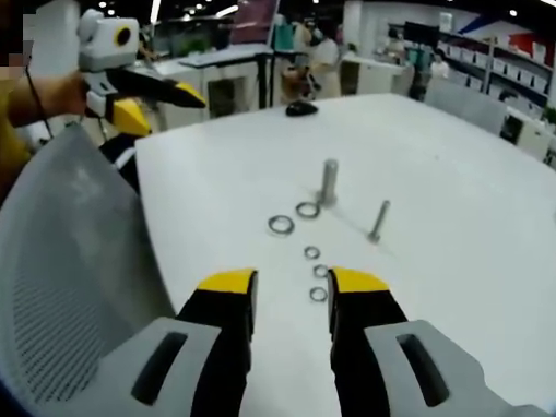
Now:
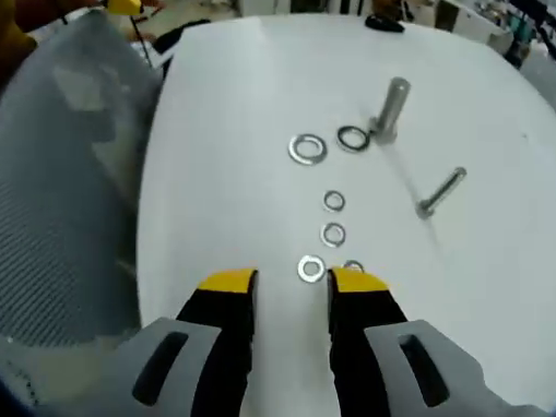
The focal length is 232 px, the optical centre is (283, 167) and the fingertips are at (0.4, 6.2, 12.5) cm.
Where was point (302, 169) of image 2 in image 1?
[281, 240]
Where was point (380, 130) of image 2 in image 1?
[324, 198]
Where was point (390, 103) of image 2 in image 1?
[327, 178]
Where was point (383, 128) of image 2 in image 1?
[326, 196]
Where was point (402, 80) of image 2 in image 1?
[332, 160]
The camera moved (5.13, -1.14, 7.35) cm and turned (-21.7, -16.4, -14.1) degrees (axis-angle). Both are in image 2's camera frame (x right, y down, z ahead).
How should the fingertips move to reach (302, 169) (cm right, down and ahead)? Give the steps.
Match in image 1: (281, 240)
Lens distortion: small
With the camera's turn undone = (281, 240) rotated by (21.7, 16.4, 14.1) degrees = (341, 157)
Shift in x = 341 - 302 = 39 px
Pixels from centre = 341 - 283 = 58 px
Depth = (focal length * move right - pixels from centre * move ahead) / shift = (232 * 5.13 - 58 * 7.35) / 39 = (1190.16 - 426.3) / 39 = 763.86 / 39 = 19.6 cm
Right of the camera = (x - centre x) * depth / focal length = (302 - 283) * 19.6 / 232 = 1.6 cm
Down from the camera = (y - centre y) * depth / focal length = (169 - 167) * 19.6 / 232 = 0.2 cm
Offset = (right, down, depth) - fingertips = (1.6, 0.2, 19.6) - (0.4, 6.2, 12.5) = (1.2, -6.0, 7.1) cm
Is that point where the fingertips would close? no
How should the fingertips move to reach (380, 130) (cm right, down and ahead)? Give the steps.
Match in image 1: (324, 198)
Lens distortion: too large to triangulate
Depth ≈ 21.3 cm
Right of the camera ≈ 9.6 cm
Down from the camera ≈ -3.7 cm
Offset = (right, down, depth) - fingertips = (9.6, -3.7, 21.3) - (0.4, 6.2, 12.5) = (9.2, -9.9, 8.8) cm
Is that point where the fingertips would close? no
